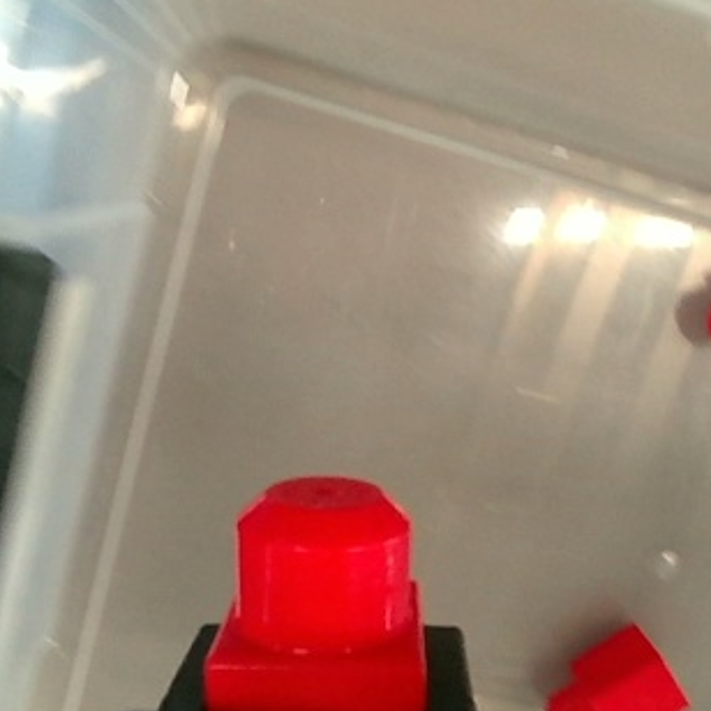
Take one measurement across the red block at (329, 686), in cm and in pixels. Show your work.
Physical span ≈ 3.2 cm
Edge pixels: (204, 686), (428, 686)
Span in the image = 428 - 204 = 224 px
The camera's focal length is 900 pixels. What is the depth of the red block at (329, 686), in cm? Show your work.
Depth = focal length × physical span / span in the image = 900 × 3.2 / 224 = 12.9 cm
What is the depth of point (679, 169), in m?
0.362
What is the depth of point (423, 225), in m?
0.367
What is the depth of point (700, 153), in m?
0.332
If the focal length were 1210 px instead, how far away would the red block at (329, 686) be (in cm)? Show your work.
Depth = focal length × physical span / span in the image = 1210 × 3.2 / 224 = 17.3 cm
